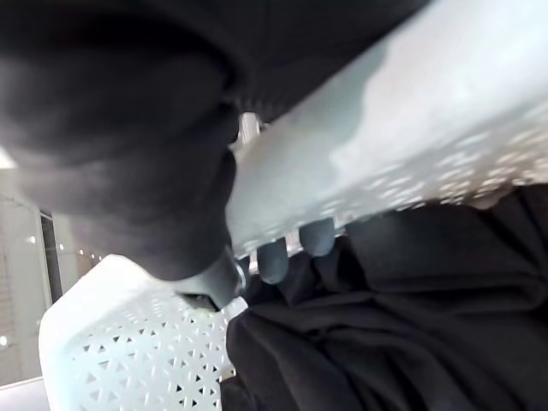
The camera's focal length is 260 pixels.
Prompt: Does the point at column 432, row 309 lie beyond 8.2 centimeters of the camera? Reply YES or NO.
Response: YES

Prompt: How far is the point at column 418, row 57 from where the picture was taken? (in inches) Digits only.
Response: 1.9

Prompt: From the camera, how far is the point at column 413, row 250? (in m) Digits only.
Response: 0.155

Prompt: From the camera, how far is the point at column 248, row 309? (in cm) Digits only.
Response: 19.6

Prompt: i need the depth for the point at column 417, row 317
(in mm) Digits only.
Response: 144

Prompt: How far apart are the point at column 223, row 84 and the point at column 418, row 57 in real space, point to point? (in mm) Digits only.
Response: 37

